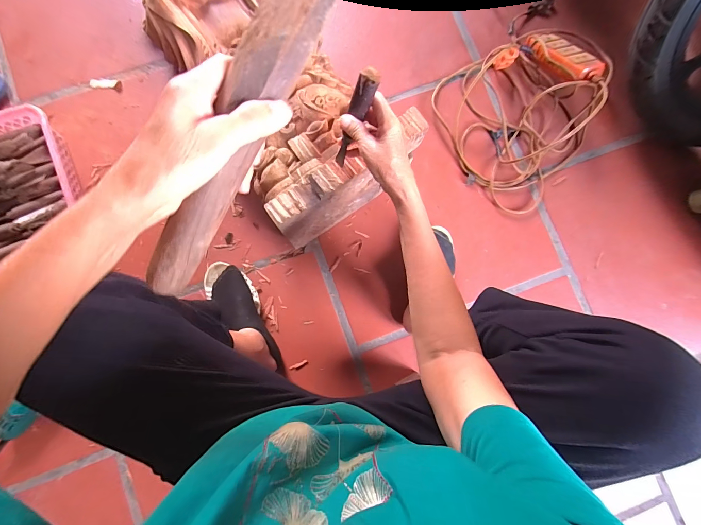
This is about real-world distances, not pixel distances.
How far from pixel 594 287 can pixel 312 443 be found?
2.359 ft

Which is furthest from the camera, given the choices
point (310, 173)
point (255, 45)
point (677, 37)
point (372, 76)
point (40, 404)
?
point (677, 37)

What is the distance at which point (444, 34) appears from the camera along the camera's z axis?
2.448 feet

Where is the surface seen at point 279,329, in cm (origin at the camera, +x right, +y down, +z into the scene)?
(-15.1, 14.3, 67.4)

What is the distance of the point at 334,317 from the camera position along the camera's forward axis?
2.230ft

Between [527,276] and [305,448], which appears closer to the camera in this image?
[305,448]

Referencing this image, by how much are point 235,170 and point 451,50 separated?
0.731 meters

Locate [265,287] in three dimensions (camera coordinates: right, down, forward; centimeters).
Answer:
(-18.3, 5.4, 67.9)

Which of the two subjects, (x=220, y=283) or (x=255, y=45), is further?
(x=220, y=283)

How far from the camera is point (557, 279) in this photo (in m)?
0.698

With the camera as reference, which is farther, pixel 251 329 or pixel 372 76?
pixel 251 329

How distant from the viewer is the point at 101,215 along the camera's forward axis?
0.647 ft

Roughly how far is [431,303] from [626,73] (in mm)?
675

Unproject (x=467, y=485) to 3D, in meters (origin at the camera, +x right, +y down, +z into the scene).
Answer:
(0.085, 0.162, 0.229)

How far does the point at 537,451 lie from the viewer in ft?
0.801

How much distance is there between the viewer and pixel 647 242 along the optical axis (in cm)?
68.7

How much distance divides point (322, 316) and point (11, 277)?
0.518 m

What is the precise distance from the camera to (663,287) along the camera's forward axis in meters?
0.689

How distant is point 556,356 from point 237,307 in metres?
0.521

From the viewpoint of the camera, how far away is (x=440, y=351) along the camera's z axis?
1.215 ft

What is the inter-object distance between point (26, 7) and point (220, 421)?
99.6cm

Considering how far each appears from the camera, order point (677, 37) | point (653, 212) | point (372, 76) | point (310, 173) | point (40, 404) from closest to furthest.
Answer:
1. point (40, 404)
2. point (372, 76)
3. point (310, 173)
4. point (677, 37)
5. point (653, 212)

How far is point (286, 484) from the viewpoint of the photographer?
262 millimetres
